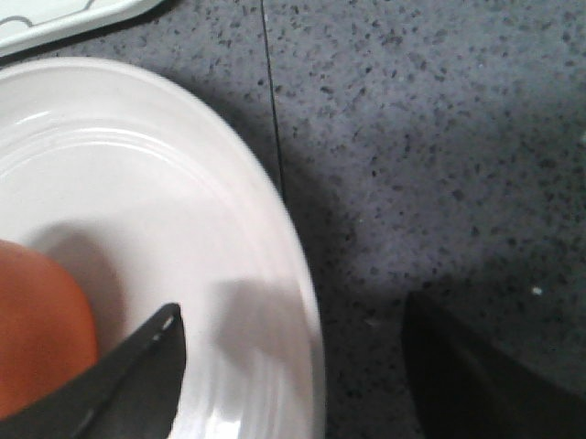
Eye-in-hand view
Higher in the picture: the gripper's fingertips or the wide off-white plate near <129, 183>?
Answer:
the wide off-white plate near <129, 183>
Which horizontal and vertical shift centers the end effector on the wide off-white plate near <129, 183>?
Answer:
60 mm to the left, 23 mm up
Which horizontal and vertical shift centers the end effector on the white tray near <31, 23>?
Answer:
112 mm to the left, 77 mm up
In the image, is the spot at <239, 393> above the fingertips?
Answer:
no
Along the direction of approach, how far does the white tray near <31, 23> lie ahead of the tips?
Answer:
106 mm
